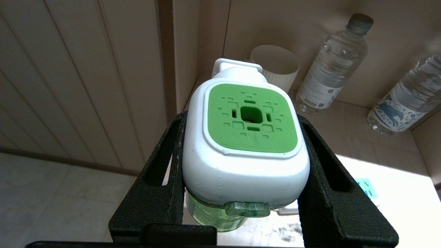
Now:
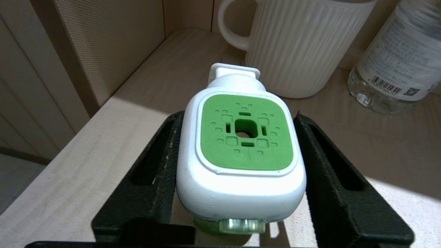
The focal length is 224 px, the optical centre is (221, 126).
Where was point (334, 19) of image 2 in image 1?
[278, 79]
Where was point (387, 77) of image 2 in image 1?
[309, 98]
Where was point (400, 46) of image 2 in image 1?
[312, 85]
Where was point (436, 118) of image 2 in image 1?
[340, 116]
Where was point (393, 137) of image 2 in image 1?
[315, 128]
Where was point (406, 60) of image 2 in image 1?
[315, 92]
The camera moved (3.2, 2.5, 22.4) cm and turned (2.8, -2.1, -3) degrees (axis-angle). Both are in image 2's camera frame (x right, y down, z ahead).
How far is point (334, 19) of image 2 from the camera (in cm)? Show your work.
Match in image 1: (278, 79)
Lens distortion: small
With the camera's turn undone = (278, 79) rotated by (-2.8, 2.1, 3) degrees = (288, 93)
Disparity in y = 93 - 19 = 74 px
Pixels from centre = 93 - 126 = -33 px
Depth = (focal length · move down - pixels from centre · move ahead) / disparity = (224 · 2.5 - (-33) · 22.4) / 74 = (560 - (-739.2)) / 74 = 1299.2 / 74 = 17.6 cm
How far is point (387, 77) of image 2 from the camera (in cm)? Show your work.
Match in image 1: (309, 98)
Lens distortion: small
With the camera's turn undone = (309, 98) rotated by (-2.8, 2.1, 3) degrees = (319, 114)
Disparity in x = 319 - 387 = -68 px
Pixels from centre = 319 - 221 = 98 px
Depth = (focal length · move right - pixels from centre · move ahead) / disparity = (224 · 3.2 - 98 · 22.4) / (-68) = (716.8 - 2195.2) / (-68) = -1478.4 / (-68) = 21.7 cm
